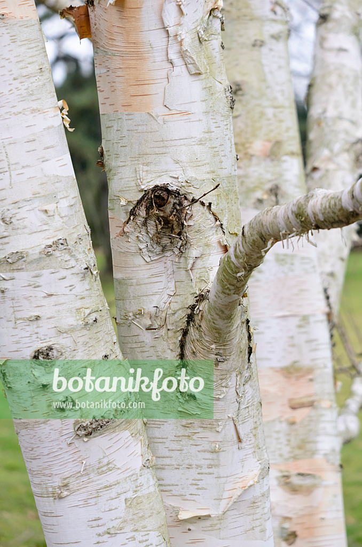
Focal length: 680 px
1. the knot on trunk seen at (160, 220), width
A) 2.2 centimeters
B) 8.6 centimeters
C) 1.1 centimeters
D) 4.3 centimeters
B
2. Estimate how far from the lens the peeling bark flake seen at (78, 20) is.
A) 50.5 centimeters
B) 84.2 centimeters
B
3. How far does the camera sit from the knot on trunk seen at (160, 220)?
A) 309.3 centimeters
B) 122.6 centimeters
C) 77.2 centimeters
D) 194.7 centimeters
C
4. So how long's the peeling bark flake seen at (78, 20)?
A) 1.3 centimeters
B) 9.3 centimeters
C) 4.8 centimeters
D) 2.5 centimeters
C
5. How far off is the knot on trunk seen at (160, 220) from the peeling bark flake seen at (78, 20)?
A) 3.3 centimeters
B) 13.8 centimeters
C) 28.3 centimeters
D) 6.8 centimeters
C
